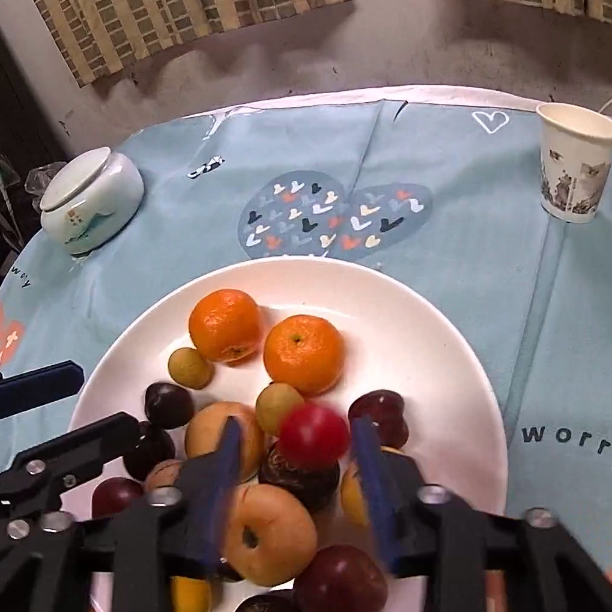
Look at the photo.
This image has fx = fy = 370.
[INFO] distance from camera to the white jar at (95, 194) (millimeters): 334
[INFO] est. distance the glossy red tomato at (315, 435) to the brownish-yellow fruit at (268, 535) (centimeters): 4.5
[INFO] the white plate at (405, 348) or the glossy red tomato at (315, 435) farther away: white plate
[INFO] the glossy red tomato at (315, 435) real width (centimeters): 2.8
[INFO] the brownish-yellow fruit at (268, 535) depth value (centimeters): 12.8
